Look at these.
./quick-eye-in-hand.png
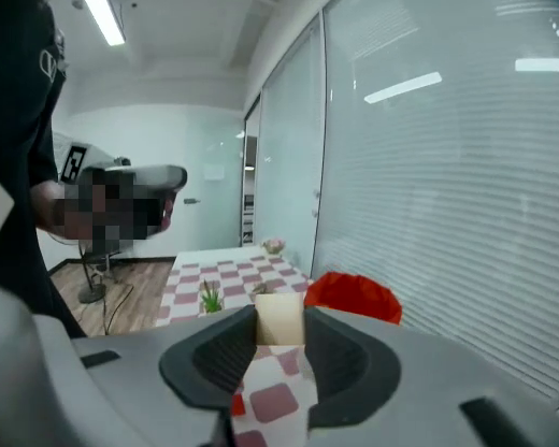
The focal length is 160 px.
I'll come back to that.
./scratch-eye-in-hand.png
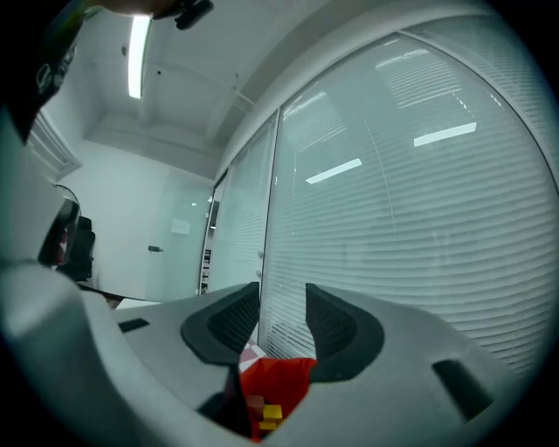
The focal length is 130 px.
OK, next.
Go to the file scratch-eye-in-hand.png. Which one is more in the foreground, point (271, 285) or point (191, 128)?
point (271, 285)
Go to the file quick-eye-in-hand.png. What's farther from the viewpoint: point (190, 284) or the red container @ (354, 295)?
point (190, 284)
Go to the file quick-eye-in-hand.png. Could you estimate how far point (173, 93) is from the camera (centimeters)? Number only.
196.7
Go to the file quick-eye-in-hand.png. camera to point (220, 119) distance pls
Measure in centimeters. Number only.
226.2
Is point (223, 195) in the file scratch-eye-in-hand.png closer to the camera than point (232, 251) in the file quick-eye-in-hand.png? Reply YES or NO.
NO.
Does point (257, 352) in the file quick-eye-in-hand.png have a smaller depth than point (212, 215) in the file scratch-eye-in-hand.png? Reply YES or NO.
YES.
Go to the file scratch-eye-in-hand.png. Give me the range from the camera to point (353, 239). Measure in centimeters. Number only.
35.5
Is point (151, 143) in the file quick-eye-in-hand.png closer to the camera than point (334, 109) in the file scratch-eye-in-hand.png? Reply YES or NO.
NO.
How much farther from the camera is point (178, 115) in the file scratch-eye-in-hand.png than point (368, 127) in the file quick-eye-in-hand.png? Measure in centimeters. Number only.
136.3
